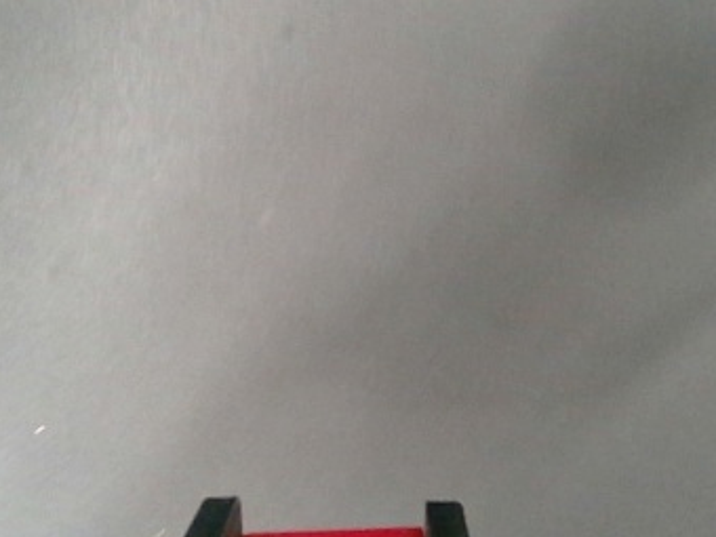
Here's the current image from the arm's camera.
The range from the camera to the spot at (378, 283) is 27.8 cm.
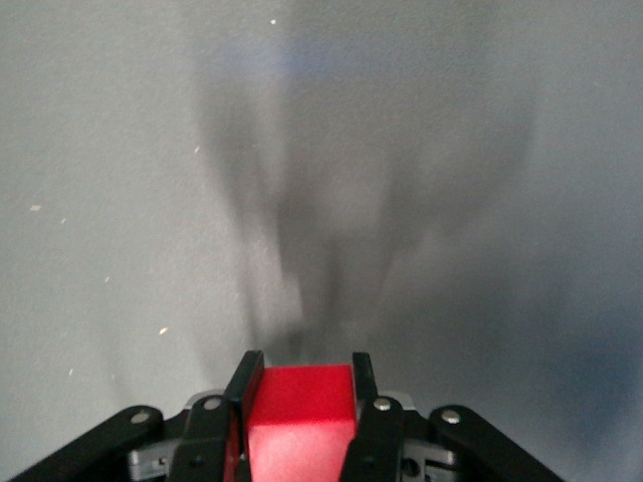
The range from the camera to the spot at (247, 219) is 18.3 cm.
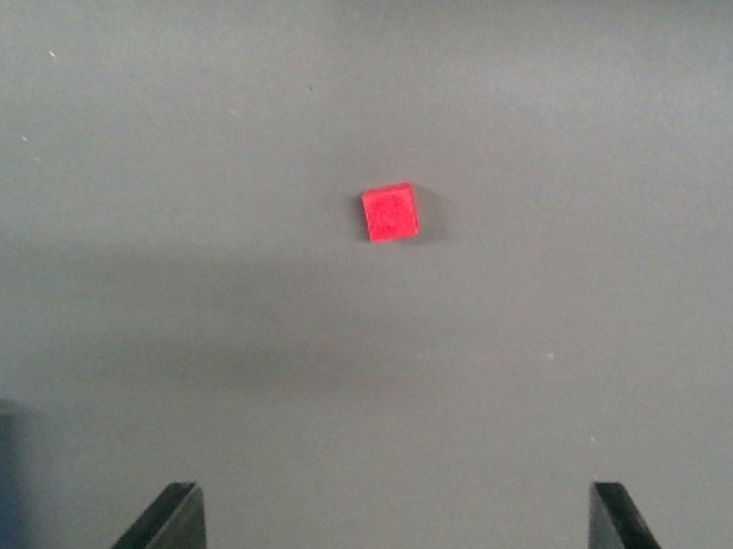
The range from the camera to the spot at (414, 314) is 54.3 cm.
